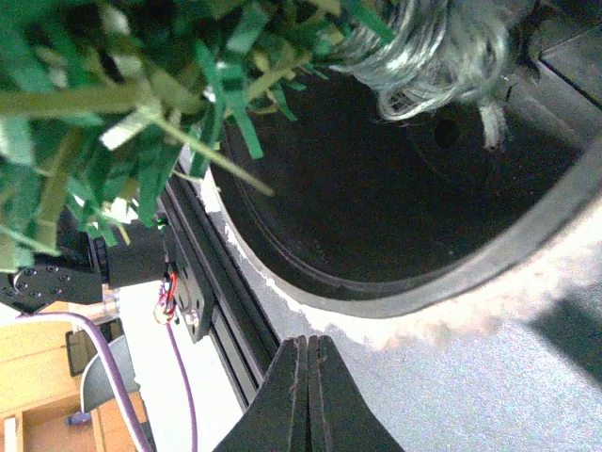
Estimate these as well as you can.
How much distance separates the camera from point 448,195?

11.1 cm

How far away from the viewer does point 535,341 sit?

9.7 cm

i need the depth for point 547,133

8.9 cm

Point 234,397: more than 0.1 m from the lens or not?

yes

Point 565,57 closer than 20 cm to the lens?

yes

